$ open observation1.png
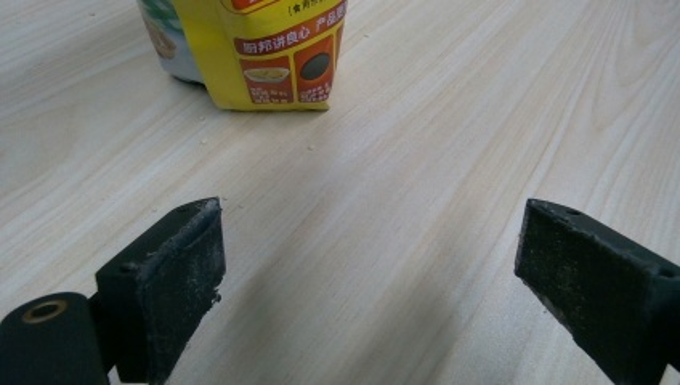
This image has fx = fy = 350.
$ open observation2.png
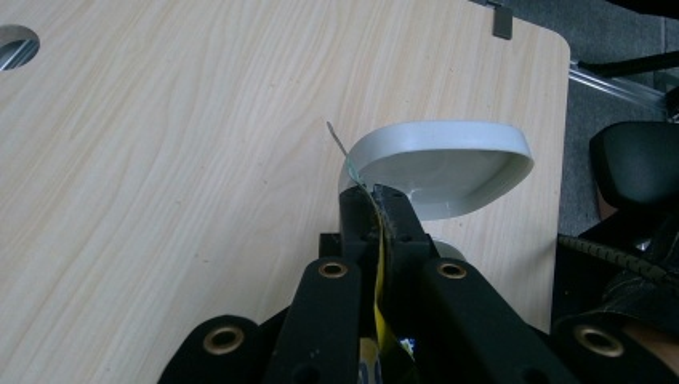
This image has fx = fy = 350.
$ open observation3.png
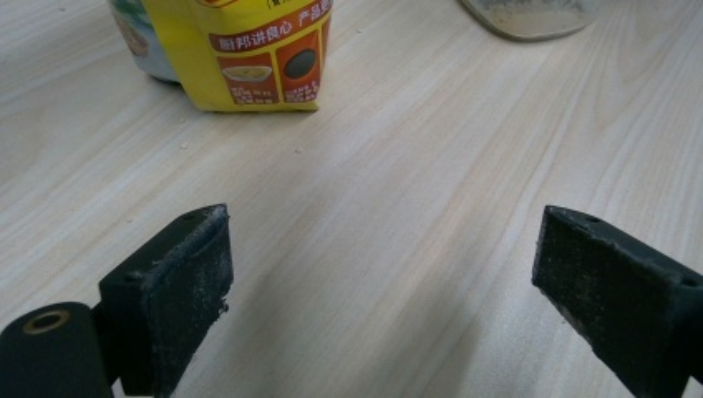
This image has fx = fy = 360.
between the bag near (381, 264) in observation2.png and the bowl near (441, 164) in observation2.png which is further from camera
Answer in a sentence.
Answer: It's the bowl.
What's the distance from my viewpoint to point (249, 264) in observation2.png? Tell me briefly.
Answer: Estimated at 0.265 metres.
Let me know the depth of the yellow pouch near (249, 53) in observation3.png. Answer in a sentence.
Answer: It's roughly 0.107 metres from the lens.
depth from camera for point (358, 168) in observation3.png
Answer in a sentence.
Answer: That's 0.137 metres.
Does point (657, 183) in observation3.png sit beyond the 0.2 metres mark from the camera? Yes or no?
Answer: No.
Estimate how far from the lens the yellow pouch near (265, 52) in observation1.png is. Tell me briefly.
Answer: Maybe 0.110 metres.
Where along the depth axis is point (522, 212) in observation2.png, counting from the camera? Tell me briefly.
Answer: 0.313 metres or so.
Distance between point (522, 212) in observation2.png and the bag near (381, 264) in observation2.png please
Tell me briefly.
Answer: Somewhere around 0.274 metres.
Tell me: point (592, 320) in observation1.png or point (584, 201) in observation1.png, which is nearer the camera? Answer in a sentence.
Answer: It looks like point (592, 320) in observation1.png is nearer.
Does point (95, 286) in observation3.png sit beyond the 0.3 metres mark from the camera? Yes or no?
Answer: No.
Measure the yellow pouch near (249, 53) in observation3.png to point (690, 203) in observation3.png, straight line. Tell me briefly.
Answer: Somewhere around 0.175 metres.
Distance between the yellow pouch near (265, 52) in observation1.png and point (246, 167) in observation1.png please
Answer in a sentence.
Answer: It's about 0.045 metres.
